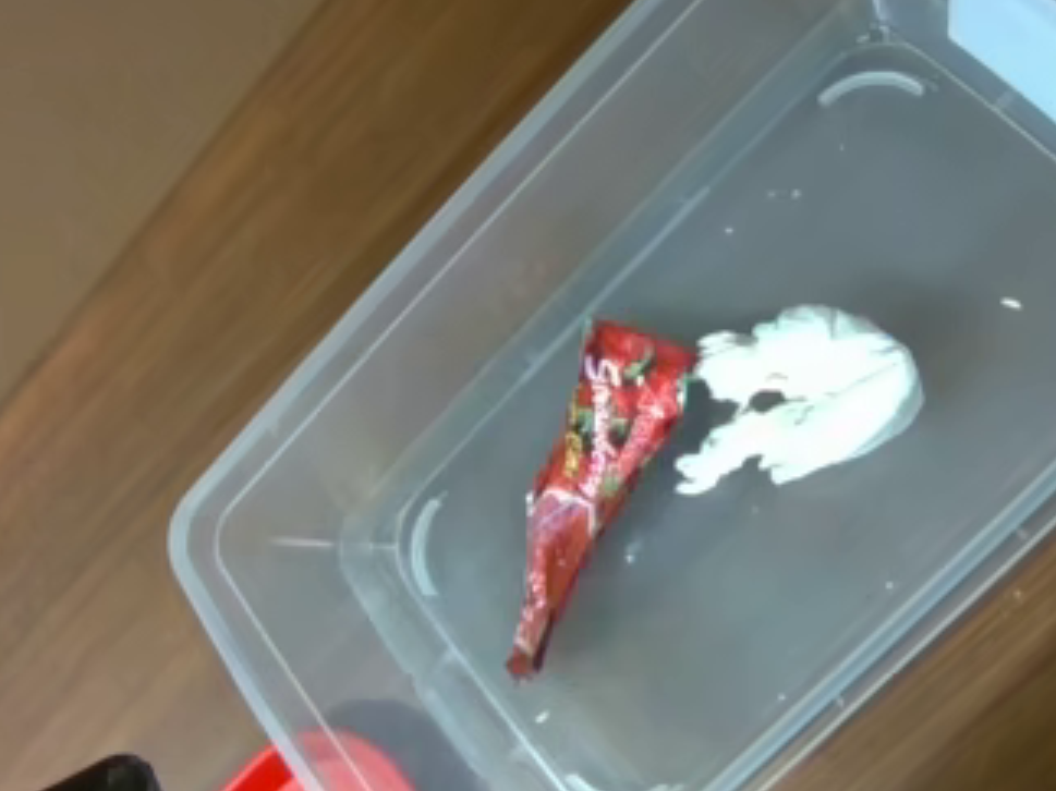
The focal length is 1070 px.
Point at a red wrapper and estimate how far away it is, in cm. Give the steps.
Pixel: (635, 364)
Edge pixels: (527, 674), (647, 335)
Size in pixels = sqrt((647 - 527)**2 + (674 - 335)**2) = 360 px
Real size ~ 13.1 cm
Distance = focal length * real size / size in pixels = 1070 * 13.1 / 360 = 38.9 cm
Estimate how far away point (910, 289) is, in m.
0.380
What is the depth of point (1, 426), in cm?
51.4
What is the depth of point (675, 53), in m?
0.339
